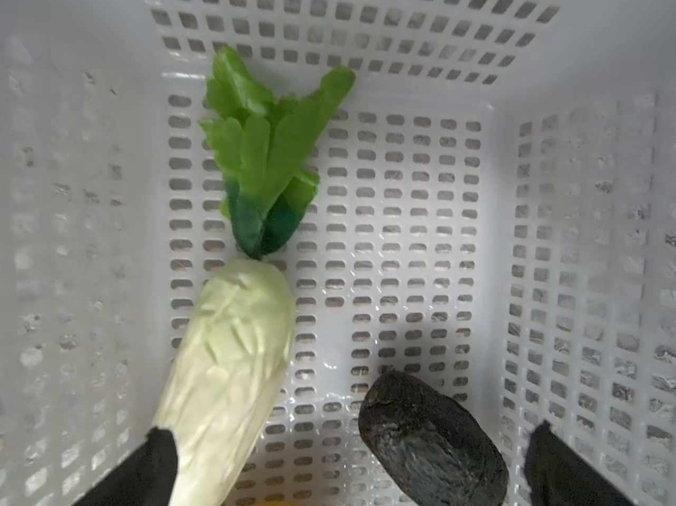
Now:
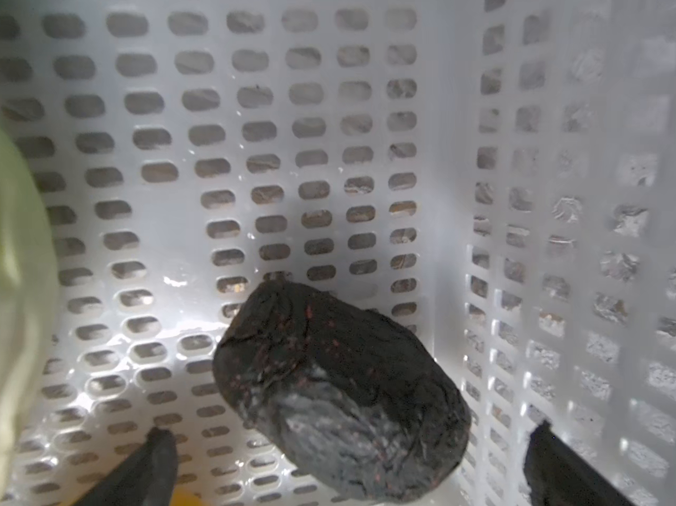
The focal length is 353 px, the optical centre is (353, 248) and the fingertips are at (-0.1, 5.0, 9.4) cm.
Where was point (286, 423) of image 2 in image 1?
[411, 455]
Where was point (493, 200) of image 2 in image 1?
[518, 334]
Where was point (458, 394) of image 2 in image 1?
[500, 455]
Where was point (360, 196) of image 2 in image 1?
[439, 323]
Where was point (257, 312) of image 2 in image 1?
[392, 388]
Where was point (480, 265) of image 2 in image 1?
[510, 371]
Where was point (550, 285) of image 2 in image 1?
[554, 388]
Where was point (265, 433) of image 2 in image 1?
[392, 464]
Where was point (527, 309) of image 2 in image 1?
[541, 401]
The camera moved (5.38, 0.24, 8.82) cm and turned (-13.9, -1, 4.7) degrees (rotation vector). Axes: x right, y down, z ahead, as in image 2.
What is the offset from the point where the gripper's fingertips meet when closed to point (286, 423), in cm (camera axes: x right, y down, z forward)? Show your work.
Match in image 1: (411, 455)
Lens distortion: small
With the camera's turn undone = (411, 455) rotated by (13.9, 1, -4.7) degrees = (423, 348)
Disparity in x = 423 - 286 = 137 px
Pixels from centre = 423 - 353 = 70 px
Depth = (focal length × move right - pixels from centre × move ahead) / disparity = (353 × 5.38 - 70 × 8.82) / 137 = (1899.14 - 617.4) / 137 = 1281.74 / 137 = 9.4 cm
Right of the camera ≈ -1.8 cm
Down from the camera ≈ 4.3 cm
From the fingertips = (right, down, depth) - fingertips = (-1.8, 4.3, 9.4) - (-0.1, 5.0, 9.4) = (-1.7, -0.7, 0.0) cm
Between the fingers? yes
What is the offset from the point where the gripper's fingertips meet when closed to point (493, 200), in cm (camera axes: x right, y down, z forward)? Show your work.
Match in image 1: (518, 334)
Lens distortion: small, but non-square pixels can throw off triangulation
Depth ≈ 11.0 cm
Right of the camera = (x - centre x) × depth / focal length = (493 - 353) × 11.0 / 353 = 4.4 cm
Down from the camera = (y - centre y) × depth / focal length = (200 - 248) × 11.0 / 353 = -1.5 cm
From the fingertips = (right, down, depth) - fingertips = (4.4, -1.5, 11.0) - (-0.1, 5.0, 9.4) = (4.5, -6.5, 1.6) cm
Between the fingers? no
